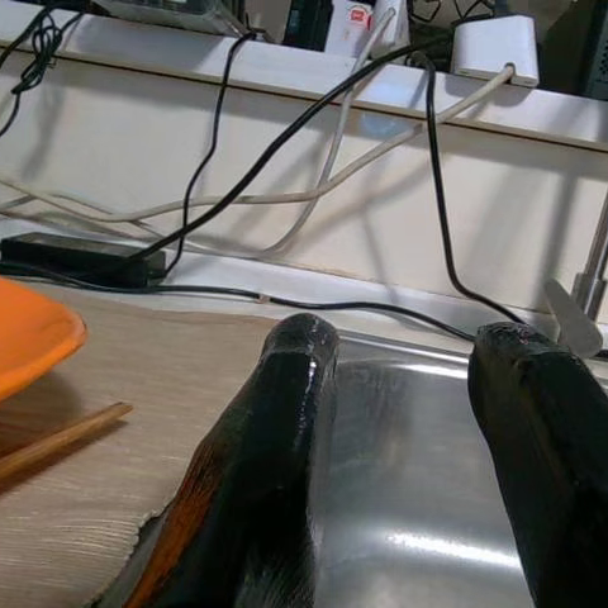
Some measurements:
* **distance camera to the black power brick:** 46.3 cm
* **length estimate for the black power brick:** 14.3 cm
